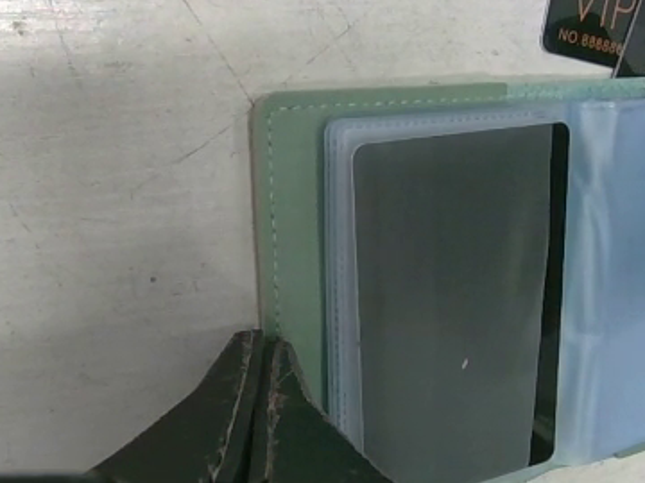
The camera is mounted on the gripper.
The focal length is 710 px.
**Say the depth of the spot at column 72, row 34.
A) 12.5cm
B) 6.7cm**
A)

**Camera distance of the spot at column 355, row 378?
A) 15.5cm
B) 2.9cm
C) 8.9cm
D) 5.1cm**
A)

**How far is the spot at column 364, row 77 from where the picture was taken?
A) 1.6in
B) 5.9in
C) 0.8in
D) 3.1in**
B)

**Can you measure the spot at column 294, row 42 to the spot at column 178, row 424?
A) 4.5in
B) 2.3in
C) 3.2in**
C)

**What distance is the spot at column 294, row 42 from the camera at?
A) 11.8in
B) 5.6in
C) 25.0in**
B)

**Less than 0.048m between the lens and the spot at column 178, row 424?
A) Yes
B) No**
B)

